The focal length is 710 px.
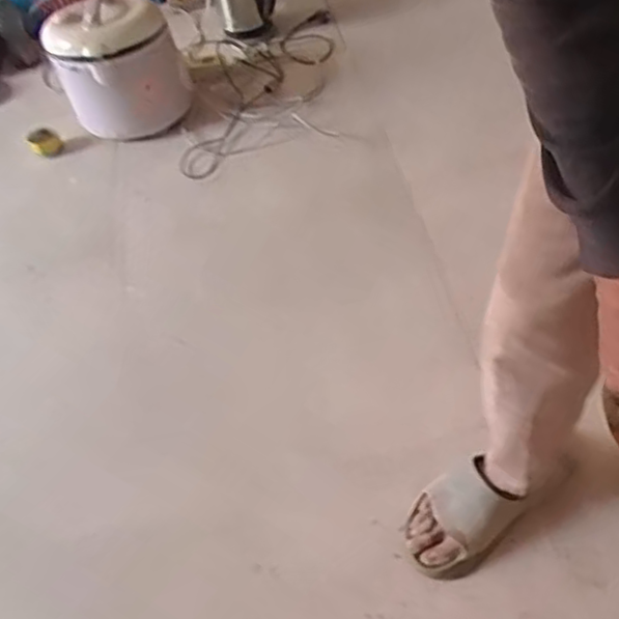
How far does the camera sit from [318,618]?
94.0 cm

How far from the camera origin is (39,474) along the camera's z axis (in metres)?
1.34

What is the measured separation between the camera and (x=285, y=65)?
1831mm

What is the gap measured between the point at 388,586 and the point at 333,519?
0.13m

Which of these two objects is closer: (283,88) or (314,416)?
(314,416)

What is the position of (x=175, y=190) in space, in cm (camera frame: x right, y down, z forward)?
(-29.2, -26.9, 165.3)

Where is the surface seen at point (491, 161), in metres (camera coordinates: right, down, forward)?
(0.355, -0.288, 1.340)

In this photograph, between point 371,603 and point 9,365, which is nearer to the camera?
point 371,603

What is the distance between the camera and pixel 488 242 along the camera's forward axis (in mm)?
1232

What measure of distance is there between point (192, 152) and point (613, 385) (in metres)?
1.34

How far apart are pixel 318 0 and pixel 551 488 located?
1.54 m

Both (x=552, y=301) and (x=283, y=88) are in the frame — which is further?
(x=283, y=88)

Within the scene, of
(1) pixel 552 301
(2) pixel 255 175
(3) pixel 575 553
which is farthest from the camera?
(2) pixel 255 175

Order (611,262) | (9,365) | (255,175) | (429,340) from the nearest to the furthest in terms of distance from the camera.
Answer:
1. (611,262)
2. (429,340)
3. (9,365)
4. (255,175)

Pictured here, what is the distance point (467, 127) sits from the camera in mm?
1416

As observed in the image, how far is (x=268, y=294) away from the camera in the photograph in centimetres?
149.4

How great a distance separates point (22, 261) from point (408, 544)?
3.230ft

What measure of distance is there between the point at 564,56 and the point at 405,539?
72.6 centimetres

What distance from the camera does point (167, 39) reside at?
164.7 centimetres

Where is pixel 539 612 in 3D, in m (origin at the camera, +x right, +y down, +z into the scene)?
(0.293, 0.385, 0.888)

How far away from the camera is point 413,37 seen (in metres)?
1.66

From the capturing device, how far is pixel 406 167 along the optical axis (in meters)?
1.45

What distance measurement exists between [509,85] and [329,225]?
1.565ft
